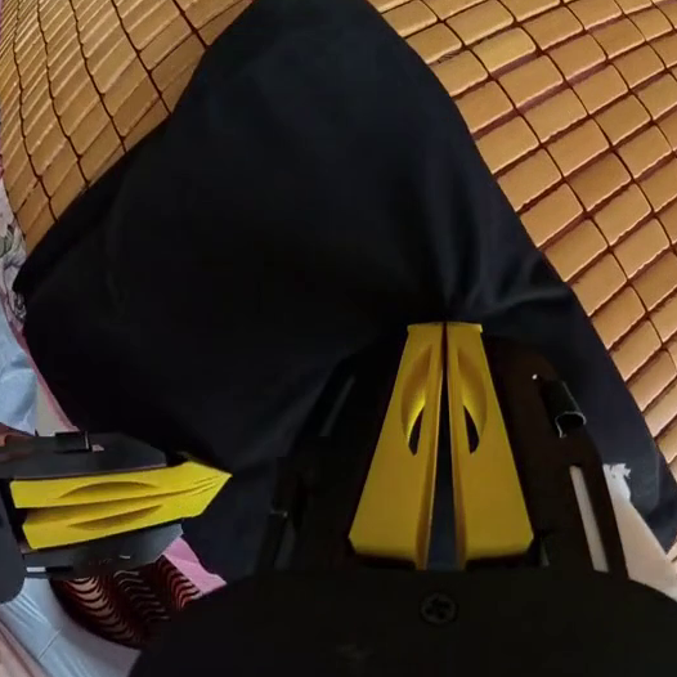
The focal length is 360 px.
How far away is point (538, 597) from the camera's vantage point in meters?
0.040

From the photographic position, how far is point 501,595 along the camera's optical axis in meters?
0.042

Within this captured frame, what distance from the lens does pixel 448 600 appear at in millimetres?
44

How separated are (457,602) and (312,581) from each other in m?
0.023

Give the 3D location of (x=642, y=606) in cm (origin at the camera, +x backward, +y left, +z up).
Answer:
(-3.2, -4.2, -4.3)

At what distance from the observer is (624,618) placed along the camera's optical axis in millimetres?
32

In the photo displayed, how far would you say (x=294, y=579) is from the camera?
0.171 feet

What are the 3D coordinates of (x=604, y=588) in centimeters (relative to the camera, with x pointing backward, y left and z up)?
(-3.7, -3.7, -4.0)

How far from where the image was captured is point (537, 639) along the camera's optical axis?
0.115 ft

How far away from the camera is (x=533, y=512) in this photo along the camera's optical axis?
0.056 m

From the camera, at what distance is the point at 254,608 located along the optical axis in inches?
1.93

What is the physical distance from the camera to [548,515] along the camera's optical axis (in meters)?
0.055

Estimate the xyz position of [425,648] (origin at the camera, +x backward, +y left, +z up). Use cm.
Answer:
(-3.9, -0.9, -4.4)
